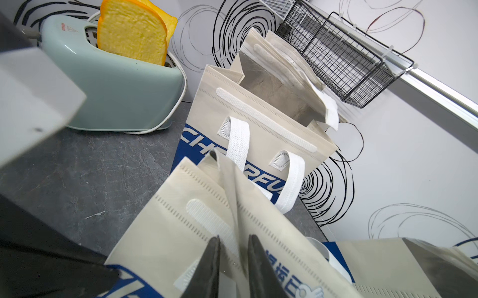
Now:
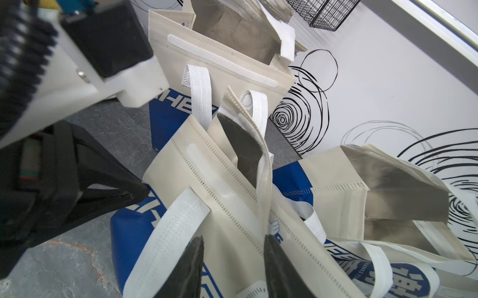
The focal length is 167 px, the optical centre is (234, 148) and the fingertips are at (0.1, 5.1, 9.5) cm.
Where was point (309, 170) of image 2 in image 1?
[351, 259]
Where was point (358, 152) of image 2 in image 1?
[430, 253]
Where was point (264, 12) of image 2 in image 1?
[308, 82]
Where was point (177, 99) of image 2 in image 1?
[208, 147]
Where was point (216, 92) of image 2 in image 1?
[251, 148]
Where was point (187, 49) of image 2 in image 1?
[232, 102]
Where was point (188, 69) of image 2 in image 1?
[230, 121]
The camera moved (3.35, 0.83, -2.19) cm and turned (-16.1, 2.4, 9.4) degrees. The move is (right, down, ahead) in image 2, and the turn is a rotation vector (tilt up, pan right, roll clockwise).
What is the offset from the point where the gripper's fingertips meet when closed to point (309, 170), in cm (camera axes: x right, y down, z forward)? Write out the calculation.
Match in image 1: (351, 259)
Lens distortion: small
With the camera's turn undone = (351, 259) rotated by (16.1, -2.4, -9.4) degrees = (339, 183)
Parallax in x = 339 - 309 = 30 px
Pixels from centre = 339 - 234 = 105 px
Depth = (focal length * move right - pixels from centre * move ahead) / parallax = (167 * 3.35 - 105 * (-2.19)) / 30 = (559.45 - (-229.95)) / 30 = 789.4 / 30 = 26.3 cm
Right of the camera: about 11.8 cm
Down from the camera: about 3.2 cm
From the fingertips = (right, down, depth) - fingertips = (11.8, 3.2, 26.3) - (0.1, 5.1, 9.5) = (11.7, -1.9, 16.8) cm
Would closing now pinch that exact spot? no
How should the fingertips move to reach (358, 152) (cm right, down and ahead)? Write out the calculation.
Match in image 1: (430, 253)
Lens distortion: small
With the camera's turn undone = (430, 253) rotated by (16.1, -2.4, -9.4) degrees = (406, 166)
Parallax in x = 406 - 358 = 48 px
Pixels from centre = 406 - 234 = 172 px
Depth = (focal length * move right - pixels from centre * move ahead) / parallax = (167 * 3.35 - 172 * (-2.19)) / 48 = (559.45 - (-376.68)) / 48 = 936.13 / 48 = 19.5 cm
Right of the camera = (x - centre x) * depth / focal length = (358 - 234) * 19.5 / 167 = 14.5 cm
Down from the camera = (y - centre y) * depth / focal length = (152 - 148) * 19.5 / 167 = 0.5 cm
From the fingertips = (right, down, depth) - fingertips = (14.5, 0.5, 19.5) - (0.1, 5.1, 9.5) = (14.4, -4.6, 10.0) cm
Would closing now pinch that exact spot? no
